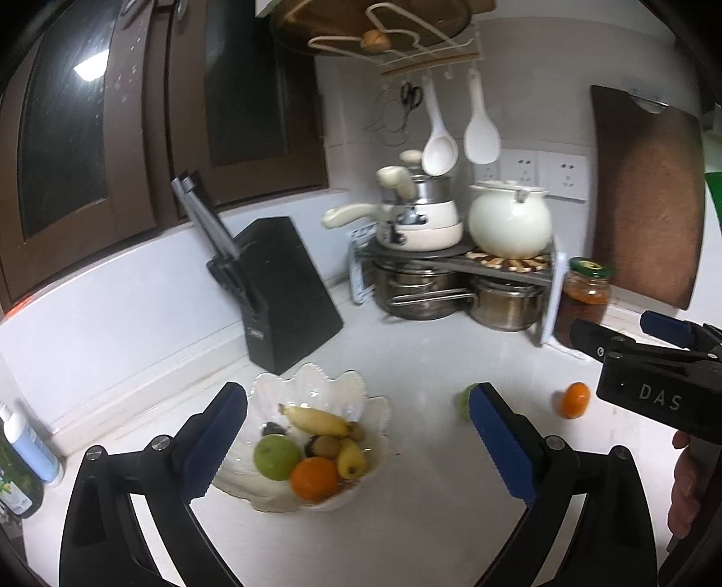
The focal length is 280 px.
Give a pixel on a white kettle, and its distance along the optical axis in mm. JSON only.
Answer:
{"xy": [510, 224], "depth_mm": 383}

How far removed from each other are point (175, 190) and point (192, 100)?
0.24 meters

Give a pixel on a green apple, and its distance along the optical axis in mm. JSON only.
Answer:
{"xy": [276, 456], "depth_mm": 233}

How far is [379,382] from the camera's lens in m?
0.39

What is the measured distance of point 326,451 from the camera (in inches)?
9.57

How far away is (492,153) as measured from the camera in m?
0.39

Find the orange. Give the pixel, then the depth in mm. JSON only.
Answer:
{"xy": [573, 400], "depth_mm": 251}

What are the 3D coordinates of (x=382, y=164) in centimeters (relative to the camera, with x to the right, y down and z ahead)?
(5.9, -33.1, 58.6)

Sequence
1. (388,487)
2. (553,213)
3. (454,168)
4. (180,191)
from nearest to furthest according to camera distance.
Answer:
1. (388,487)
2. (180,191)
3. (553,213)
4. (454,168)

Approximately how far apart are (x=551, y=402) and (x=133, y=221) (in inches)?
25.84

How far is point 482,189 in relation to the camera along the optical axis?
0.40m

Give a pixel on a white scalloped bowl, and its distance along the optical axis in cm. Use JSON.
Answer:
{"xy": [312, 384], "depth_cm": 33.0}

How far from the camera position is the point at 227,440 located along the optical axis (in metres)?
0.09

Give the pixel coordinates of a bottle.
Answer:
(27,447)

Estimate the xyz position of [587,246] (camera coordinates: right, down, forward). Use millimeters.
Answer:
(459, -121, 402)

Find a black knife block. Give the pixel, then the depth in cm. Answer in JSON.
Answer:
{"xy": [284, 294], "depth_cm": 39.6}

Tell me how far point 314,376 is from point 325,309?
16.4 cm

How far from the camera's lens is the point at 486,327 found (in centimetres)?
48.2

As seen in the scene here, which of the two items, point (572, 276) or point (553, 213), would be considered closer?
point (572, 276)

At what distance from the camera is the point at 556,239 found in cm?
38.0

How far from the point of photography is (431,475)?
24.6 centimetres

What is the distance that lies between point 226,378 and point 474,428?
0.39 meters

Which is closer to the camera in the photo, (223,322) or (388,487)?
(388,487)
